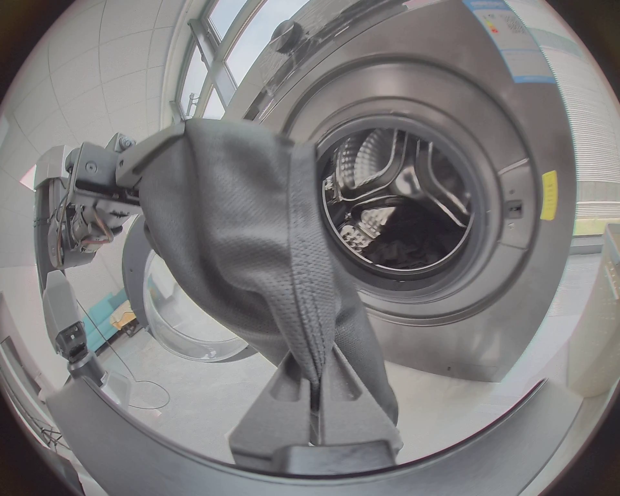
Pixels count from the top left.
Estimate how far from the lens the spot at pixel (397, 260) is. ~378 millimeters
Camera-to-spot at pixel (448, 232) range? ~383 millimeters
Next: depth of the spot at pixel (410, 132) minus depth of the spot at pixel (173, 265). ~69 millimeters
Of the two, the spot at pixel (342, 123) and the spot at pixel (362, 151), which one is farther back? The spot at pixel (362, 151)
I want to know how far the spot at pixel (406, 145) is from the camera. ~372 millimeters
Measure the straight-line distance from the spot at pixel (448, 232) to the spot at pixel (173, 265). ~556 millimeters
